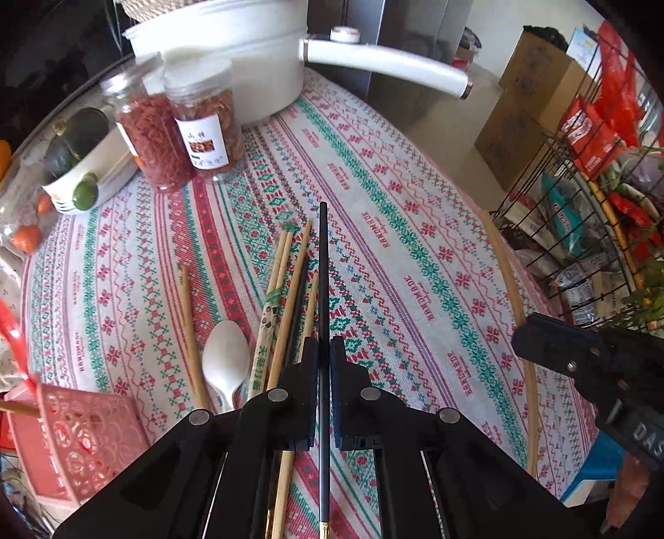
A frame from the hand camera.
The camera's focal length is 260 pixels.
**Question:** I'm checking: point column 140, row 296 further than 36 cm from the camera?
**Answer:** No.

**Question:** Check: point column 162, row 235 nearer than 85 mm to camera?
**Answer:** No.

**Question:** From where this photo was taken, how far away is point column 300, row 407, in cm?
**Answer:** 7.4 cm.

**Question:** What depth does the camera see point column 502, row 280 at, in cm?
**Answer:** 20.3 cm.

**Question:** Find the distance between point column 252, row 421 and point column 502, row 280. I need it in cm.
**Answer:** 24.2 cm.

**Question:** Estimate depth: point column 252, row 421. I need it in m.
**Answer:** 0.063 m.

